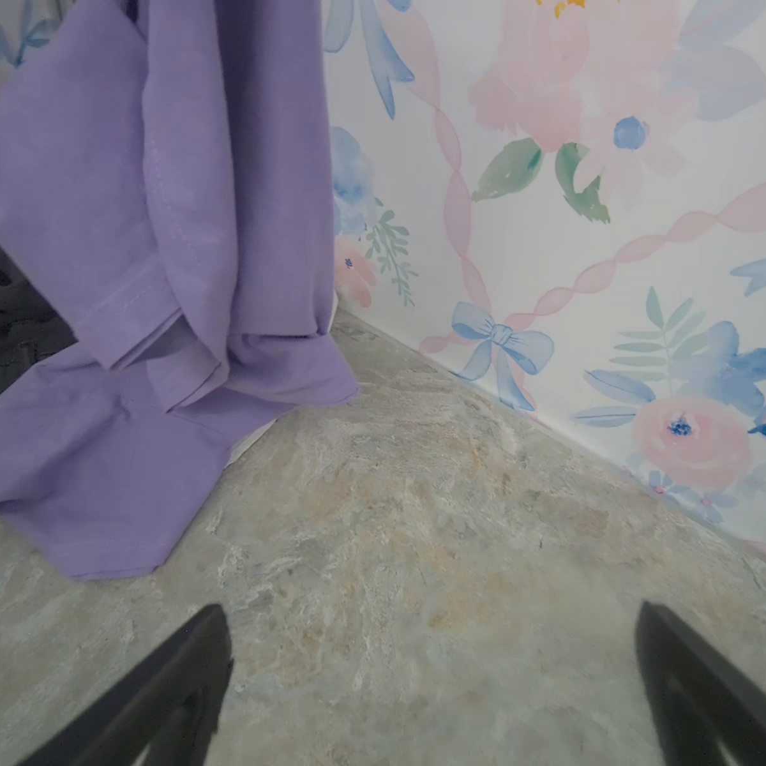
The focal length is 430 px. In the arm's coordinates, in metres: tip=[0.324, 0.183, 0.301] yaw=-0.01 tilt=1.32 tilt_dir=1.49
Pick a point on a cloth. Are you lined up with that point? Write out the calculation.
Cloth: pixel (142, 171)
Going straight down, the gripper lands: below the image
Gap right in the image ≈ -0.132 m
Gap up in the image ≈ 0.162 m
Image right, in the arm's axes = (cos(yaw), sin(yaw)) = (cos(-0.01), sin(-0.01)) = (1.000, -0.010)
Image up, in the arm's axes = (-sin(yaw), cos(yaw)) = (0.010, 1.000)
Move = gap right × image right + gap up × image up = -0.132 × (1.000, -0.010) + 0.162 × (0.010, 1.000) = (-0.130, 0.163) m
New position = tip + move = (0.324, 0.183) + (-0.130, 0.163) = (0.194, 0.346) m
Length of the move = √((-0.130)² + 0.163²) = 0.208 m
Lined up (within 0.02 m)? 0.208 ≥ 0.02, so no
